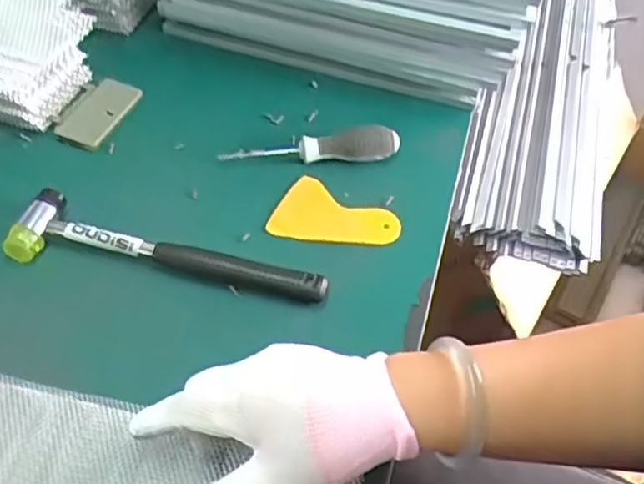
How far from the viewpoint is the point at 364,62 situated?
649 millimetres

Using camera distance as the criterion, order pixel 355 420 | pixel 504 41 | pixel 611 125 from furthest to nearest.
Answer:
pixel 611 125
pixel 504 41
pixel 355 420

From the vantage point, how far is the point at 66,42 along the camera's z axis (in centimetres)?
62.3

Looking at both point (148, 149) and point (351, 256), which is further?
point (148, 149)

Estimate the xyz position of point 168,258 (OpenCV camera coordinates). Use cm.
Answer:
(-11.6, 1.2, 50.3)

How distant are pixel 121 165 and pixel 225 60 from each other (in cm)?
17.6

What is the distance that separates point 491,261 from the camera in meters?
0.879

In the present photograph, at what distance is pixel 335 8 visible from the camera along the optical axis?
59.5cm

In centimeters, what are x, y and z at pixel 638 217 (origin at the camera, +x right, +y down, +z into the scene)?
(59.7, -4.6, 125.1)

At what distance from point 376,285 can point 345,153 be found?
5.62 inches

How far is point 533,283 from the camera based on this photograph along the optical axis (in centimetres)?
91.1

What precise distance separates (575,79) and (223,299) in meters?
0.758

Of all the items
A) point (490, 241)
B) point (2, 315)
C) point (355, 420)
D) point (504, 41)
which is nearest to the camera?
point (355, 420)

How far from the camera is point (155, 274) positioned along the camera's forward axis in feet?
1.656

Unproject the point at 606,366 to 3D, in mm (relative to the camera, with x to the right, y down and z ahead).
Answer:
(166, 73, 386)

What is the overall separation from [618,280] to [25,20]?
1.071 meters

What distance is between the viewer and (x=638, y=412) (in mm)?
383

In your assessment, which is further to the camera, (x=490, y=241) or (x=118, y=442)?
(x=490, y=241)

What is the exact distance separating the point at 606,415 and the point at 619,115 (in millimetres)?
1081

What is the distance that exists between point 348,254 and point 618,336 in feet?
0.689

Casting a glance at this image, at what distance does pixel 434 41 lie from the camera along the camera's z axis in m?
0.606

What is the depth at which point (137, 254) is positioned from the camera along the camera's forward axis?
1.656 ft
